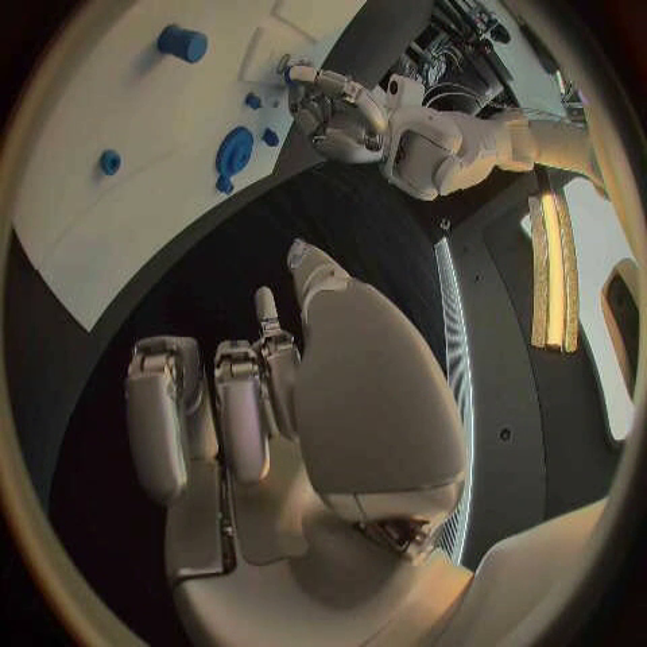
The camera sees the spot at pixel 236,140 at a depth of 168 millimetres.
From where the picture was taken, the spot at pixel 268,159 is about 293 millimetres away.
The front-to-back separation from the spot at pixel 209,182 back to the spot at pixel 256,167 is 82 millimetres.
